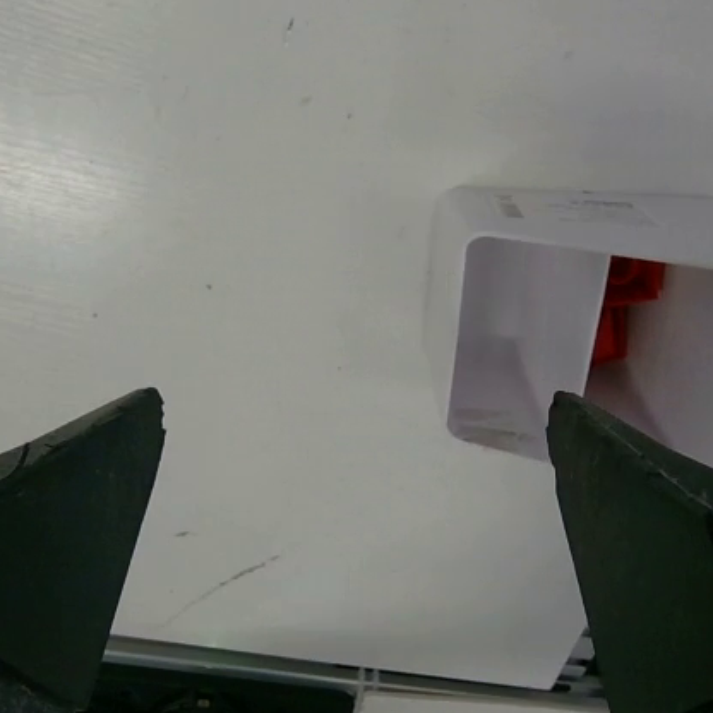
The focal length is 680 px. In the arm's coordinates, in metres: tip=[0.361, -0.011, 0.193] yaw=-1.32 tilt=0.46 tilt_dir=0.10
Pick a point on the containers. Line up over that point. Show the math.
Containers: pixel (621, 223)
Spot straight below the gripper: (341, 203)
Error right in the picture ≈ 0.110 m
Error up in the picture ≈ 0.004 m
Picture right, in the arm's axes = (cos(yaw), sin(yaw)) = (cos(-1.32), sin(-1.32)) = (0.248, -0.969)
Picture up, in the arm's axes = (-sin(yaw), cos(yaw)) = (0.969, 0.248)
Move = error right * picture right + error up * picture up = 0.110 * (0.248, -0.969) + 0.004 * (0.969, 0.248) = (0.031, -0.106) m
New position = tip + move = (0.361, -0.011) + (0.031, -0.106) = (0.392, -0.117) m
Length of the move = sqrt(0.031^2 + (-0.106)^2) = 0.110 m
Lined up before the move (within 0.02 m)? 0.110 >= 0.02, so no
